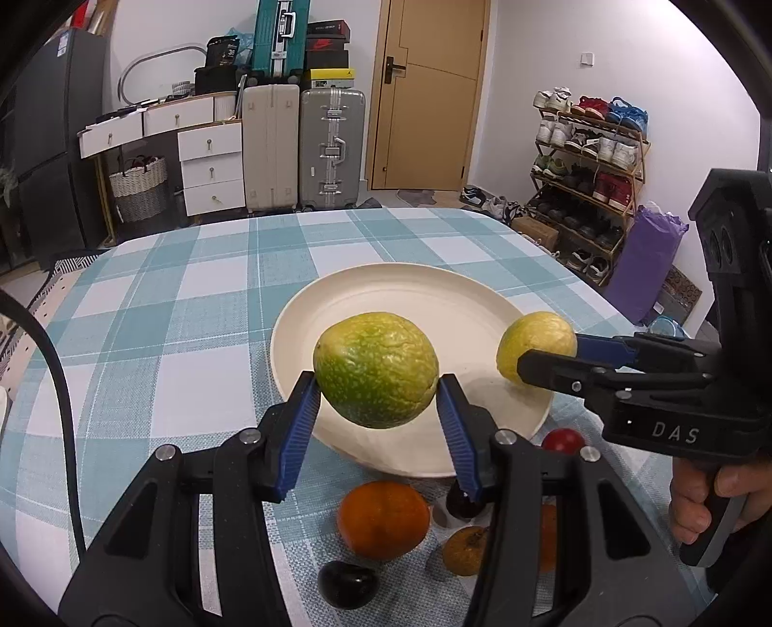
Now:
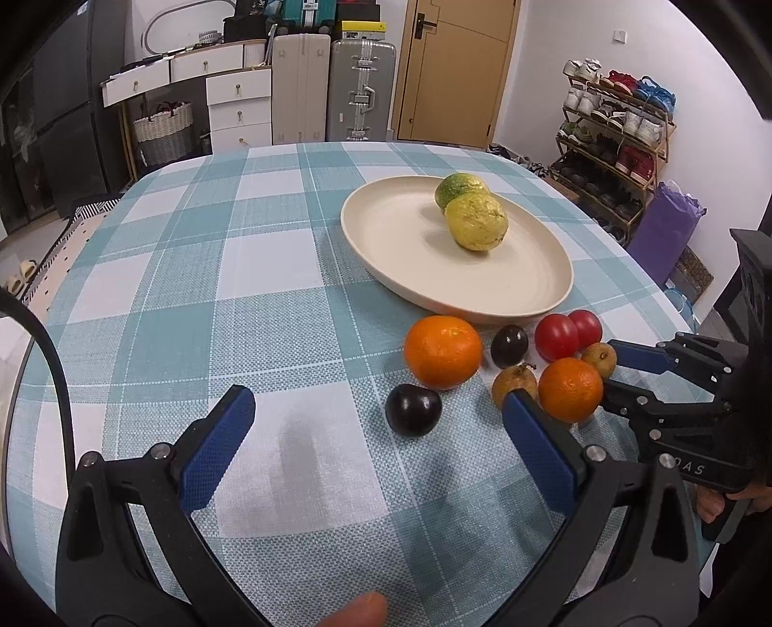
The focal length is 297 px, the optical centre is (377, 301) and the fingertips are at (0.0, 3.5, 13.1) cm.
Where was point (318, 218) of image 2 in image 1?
[257, 329]
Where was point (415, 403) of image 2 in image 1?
[348, 583]
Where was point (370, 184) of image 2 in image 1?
[313, 284]
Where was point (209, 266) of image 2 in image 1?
[143, 395]
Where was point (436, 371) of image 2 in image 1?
[372, 545]
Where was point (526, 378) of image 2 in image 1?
[477, 548]
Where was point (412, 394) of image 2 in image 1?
[345, 573]
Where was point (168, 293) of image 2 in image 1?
[106, 422]
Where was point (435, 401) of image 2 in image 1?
[370, 578]
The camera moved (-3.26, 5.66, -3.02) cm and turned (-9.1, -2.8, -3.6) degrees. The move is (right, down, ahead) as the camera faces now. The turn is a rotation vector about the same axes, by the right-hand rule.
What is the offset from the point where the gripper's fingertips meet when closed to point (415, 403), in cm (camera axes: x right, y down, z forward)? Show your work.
Same point in image 1: (348, 583)
Lens distortion: too large to triangulate
Depth: about 12.4 cm
Right of the camera: about 1.7 cm
Down from the camera: about 4.4 cm
Offset = (right, down, depth) - fingertips = (1.7, 4.4, 12.4) - (0.0, 3.5, 13.1) = (1.7, 0.9, -0.7) cm
Would closing now pinch that exact spot? yes
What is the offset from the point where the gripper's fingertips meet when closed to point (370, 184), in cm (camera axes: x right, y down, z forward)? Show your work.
Same point in image 1: (313, 284)
Lens distortion: too large to triangulate
Depth: about 26.3 cm
Right of the camera: about -0.6 cm
Down from the camera: about -11.0 cm
Offset = (right, down, depth) - fingertips = (-0.6, -11.0, 26.3) - (0.0, 3.5, 13.1) = (-0.6, -14.5, 13.2) cm
Would closing now pinch that exact spot? no
